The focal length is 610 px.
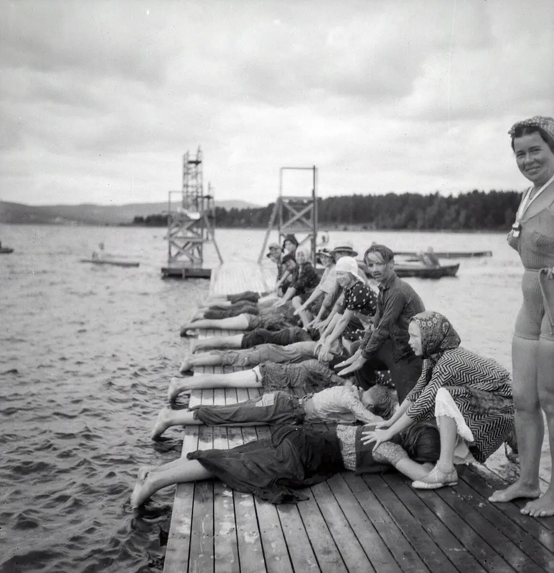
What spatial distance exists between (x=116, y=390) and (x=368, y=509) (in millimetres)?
7094

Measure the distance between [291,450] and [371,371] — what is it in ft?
5.98

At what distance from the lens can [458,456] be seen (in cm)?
440

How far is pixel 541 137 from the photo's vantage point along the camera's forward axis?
3521 mm

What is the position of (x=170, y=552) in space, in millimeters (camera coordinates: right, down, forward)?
(-607, 1513, 3496)

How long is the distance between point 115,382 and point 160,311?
396 inches

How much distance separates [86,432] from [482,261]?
2097 inches

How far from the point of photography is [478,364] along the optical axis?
4.41 meters

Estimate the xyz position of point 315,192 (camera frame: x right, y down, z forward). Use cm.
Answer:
(160, -386, 2527)

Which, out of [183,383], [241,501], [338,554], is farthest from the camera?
[183,383]

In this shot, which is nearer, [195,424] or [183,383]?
[195,424]

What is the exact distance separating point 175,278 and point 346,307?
25.9 metres

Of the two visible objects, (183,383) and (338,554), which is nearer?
(338,554)

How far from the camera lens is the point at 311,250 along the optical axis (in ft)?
89.4

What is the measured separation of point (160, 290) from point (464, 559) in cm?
2525

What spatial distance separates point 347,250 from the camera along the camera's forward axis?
8.63 meters

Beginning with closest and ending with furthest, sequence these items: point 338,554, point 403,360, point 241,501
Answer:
point 338,554 < point 241,501 < point 403,360

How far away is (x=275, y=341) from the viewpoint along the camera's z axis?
8406 mm

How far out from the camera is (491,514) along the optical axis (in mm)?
3900

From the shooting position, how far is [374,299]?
683 cm

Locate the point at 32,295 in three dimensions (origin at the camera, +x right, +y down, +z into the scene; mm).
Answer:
(-10599, 411, 26656)

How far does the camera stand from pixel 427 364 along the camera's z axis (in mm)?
4488

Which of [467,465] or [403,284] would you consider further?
[403,284]
